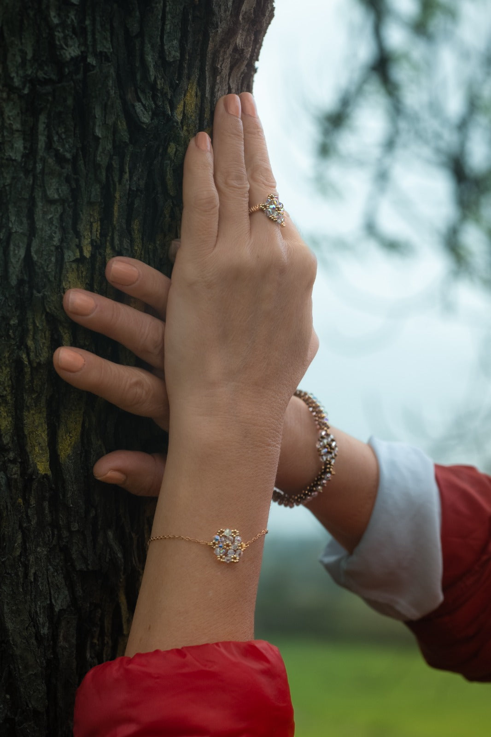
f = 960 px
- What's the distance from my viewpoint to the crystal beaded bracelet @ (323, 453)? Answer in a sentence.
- That's 538 mm.
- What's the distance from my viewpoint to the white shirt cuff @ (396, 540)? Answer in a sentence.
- That's 570 mm.
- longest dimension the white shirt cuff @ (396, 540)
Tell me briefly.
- About 102 mm.
